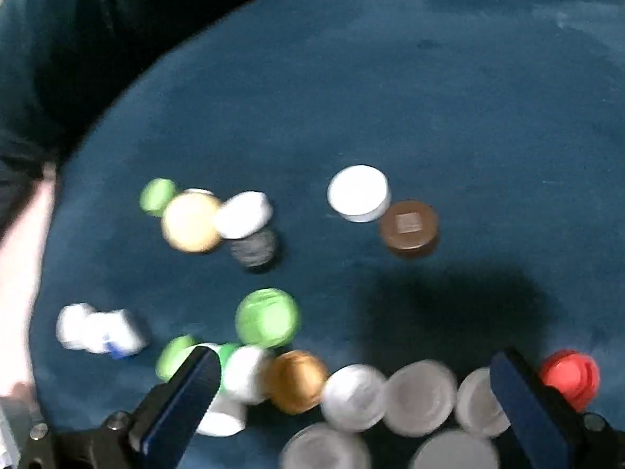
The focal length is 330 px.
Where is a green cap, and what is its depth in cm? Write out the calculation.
Location: (268, 315)
Edges: (267, 288), (267, 348)
Span in the image = 348 − 288 = 60 px
Physical span ≈ 3.2 cm
Depth = focal length × physical span ÷ span in the image = 330 × 3.2 ÷ 60 = 17.6 cm
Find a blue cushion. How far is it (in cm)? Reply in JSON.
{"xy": [592, 152], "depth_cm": 15.8}
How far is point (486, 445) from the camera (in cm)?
12.2
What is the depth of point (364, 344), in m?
0.163
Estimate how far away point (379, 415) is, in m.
0.144
